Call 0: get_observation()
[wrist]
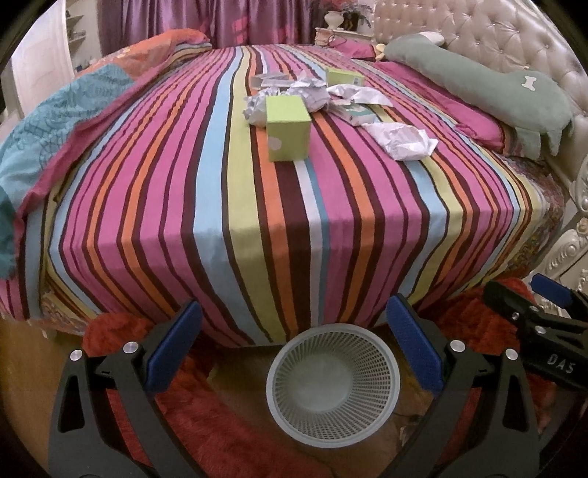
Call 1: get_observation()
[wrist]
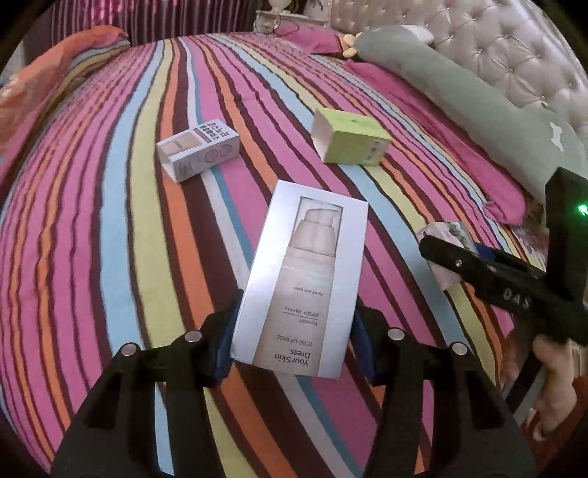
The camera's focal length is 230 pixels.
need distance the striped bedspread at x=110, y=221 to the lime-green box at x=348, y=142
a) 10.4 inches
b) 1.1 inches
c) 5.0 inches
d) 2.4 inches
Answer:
a
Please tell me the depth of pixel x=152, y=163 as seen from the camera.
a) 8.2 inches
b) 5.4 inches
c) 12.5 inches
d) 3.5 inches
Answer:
a
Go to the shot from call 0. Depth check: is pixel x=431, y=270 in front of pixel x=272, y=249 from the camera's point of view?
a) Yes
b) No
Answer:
b
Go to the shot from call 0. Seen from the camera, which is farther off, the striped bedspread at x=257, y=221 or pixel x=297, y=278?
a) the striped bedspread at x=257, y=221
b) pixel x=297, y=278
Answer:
b
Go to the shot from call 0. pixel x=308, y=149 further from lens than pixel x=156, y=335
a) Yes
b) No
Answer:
a
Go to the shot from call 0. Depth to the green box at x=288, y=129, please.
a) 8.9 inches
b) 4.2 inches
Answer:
a
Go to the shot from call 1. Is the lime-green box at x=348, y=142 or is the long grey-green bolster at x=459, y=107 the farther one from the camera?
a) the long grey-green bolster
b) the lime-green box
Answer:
a
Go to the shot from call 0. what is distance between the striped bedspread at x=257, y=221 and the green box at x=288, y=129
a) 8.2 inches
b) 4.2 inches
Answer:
b
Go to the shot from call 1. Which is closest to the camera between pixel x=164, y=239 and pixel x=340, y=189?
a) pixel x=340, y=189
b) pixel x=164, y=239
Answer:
b
